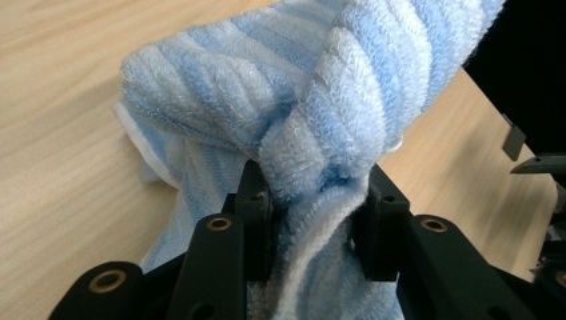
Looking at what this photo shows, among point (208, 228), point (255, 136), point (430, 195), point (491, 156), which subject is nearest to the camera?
point (208, 228)

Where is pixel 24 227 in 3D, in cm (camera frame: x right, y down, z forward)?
(-13.0, 3.4, 14.5)

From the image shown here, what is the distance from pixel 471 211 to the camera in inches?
10.73

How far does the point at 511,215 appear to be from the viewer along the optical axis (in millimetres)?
293

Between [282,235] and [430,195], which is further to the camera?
[430,195]

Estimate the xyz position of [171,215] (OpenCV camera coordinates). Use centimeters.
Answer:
(-6.5, 3.2, 16.9)

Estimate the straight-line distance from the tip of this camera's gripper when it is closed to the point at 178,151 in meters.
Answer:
0.089

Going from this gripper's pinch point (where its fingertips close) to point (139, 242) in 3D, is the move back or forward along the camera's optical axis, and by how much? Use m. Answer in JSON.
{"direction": "forward", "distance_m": 0.049}

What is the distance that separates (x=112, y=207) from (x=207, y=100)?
0.352 ft

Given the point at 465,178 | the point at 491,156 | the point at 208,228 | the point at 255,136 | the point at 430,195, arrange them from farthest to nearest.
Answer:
1. the point at 491,156
2. the point at 465,178
3. the point at 430,195
4. the point at 255,136
5. the point at 208,228

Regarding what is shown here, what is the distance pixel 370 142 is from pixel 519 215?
0.317 metres

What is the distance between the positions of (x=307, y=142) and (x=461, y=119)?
11.36 inches

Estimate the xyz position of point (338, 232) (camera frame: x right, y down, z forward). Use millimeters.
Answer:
(16, 21, 86)

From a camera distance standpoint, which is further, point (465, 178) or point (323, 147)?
point (465, 178)

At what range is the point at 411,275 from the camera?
6.8 centimetres

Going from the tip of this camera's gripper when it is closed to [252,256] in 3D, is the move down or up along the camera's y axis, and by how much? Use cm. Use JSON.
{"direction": "down", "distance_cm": 1.9}

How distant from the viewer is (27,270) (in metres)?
0.141

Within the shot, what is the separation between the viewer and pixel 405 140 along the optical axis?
26.4 centimetres

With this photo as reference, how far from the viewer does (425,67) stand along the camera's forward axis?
79 mm

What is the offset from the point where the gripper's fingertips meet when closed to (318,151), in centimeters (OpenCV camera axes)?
(0.0, -1.0, -3.3)

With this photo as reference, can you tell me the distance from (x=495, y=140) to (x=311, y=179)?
0.324 m

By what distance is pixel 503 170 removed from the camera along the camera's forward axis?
0.307m

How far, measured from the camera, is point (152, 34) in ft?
0.652

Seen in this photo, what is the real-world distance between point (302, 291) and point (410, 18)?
0.080 m

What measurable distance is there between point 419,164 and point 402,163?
20 mm

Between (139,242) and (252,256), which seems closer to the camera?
(252,256)

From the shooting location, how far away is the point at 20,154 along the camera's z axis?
152mm
